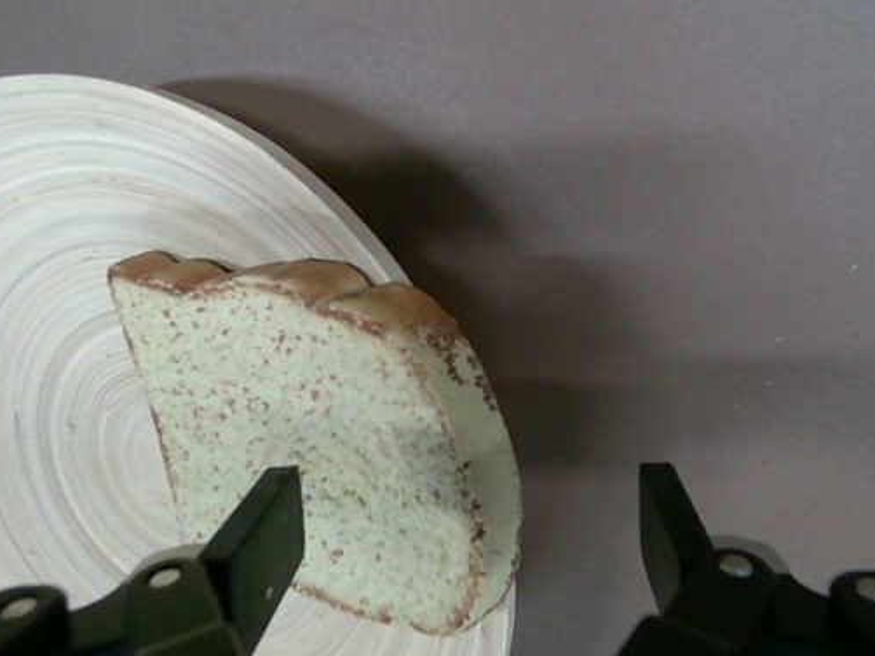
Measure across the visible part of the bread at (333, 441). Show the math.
Actual size ≈ 10.4 cm
Edge pixels: (280, 262), (387, 623)
Size in the image = √((387 − 280)² + (623 − 262)²) = 377 px
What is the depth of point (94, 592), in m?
0.278
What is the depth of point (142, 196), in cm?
21.3
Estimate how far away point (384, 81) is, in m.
0.217
